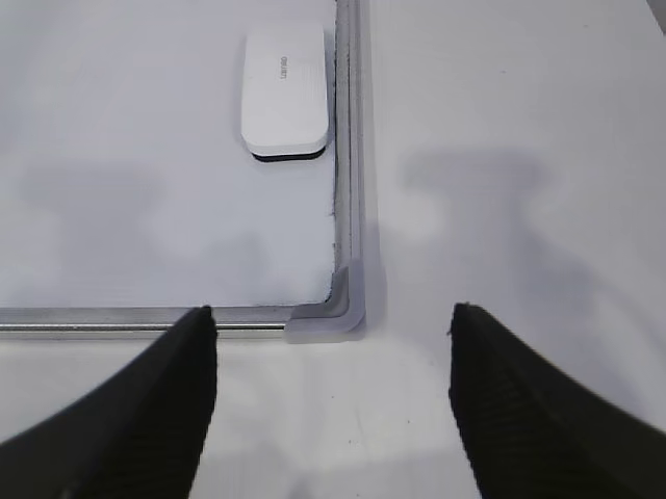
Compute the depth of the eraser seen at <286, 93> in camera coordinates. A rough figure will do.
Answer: 37 centimetres
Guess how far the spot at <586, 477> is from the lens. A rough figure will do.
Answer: 7 centimetres
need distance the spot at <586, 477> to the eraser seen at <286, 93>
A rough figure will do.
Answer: 33 centimetres
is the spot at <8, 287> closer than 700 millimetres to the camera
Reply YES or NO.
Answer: YES
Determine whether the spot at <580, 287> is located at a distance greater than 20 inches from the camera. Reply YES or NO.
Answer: NO
